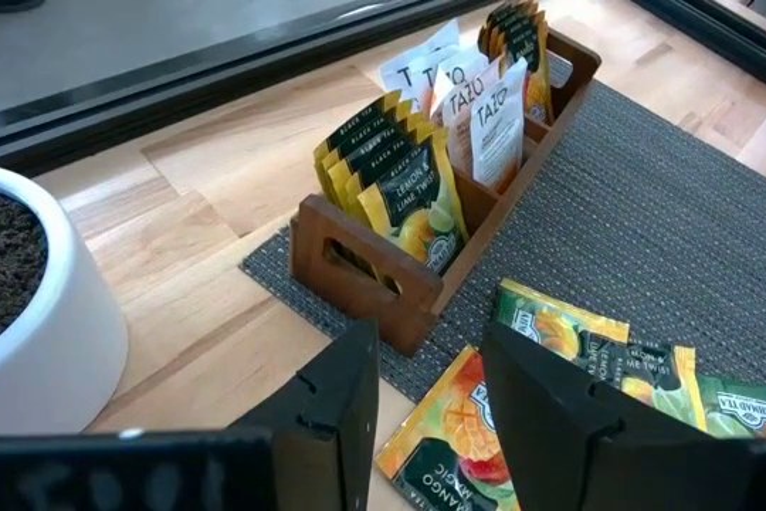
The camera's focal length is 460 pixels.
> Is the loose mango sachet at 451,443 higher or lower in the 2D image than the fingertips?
The loose mango sachet at 451,443 is lower in the 2D image.
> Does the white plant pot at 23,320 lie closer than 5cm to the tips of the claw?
nope
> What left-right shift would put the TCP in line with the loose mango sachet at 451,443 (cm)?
Best guess: 1.5cm right.
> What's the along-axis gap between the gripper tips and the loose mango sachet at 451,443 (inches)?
The loose mango sachet at 451,443 is 2.8in ahead.
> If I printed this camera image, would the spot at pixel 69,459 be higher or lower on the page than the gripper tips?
The spot at pixel 69,459 is lower in the camera image.
